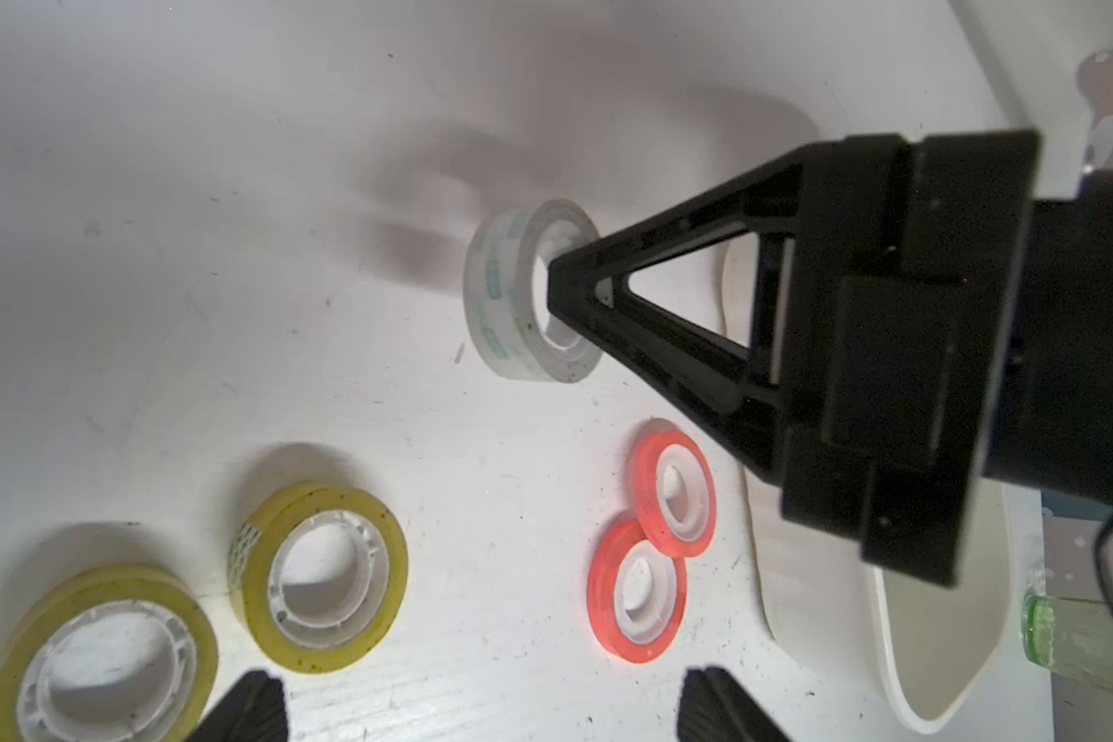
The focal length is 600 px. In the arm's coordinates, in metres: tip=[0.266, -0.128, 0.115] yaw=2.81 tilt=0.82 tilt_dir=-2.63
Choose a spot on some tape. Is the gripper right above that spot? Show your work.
Tape: pixel (108, 669)
Going straight down, the gripper lands at: (287, 568)
Offset right in the image: about -0.044 m
Offset up in the image: about -0.018 m
Image right, in the arm's axes = (cos(yaw), sin(yaw)) = (cos(2.81), sin(2.81)) = (-0.946, 0.326)
Image up, in the arm's axes = (-sin(yaw), cos(yaw)) = (-0.326, -0.946)
Move = offset right * image right + offset up * image up = -0.044 * (-0.946, 0.326) + (-0.018) * (-0.326, -0.946) = (0.047, 0.003) m
Goal = tip + move = (0.266, -0.128) + (0.047, 0.003) = (0.313, -0.125) m
Length of the move = sqrt(0.047^2 + 0.003^2) = 0.047 m
Lined up (within 0.02 m)? 0.047 >= 0.02, so no
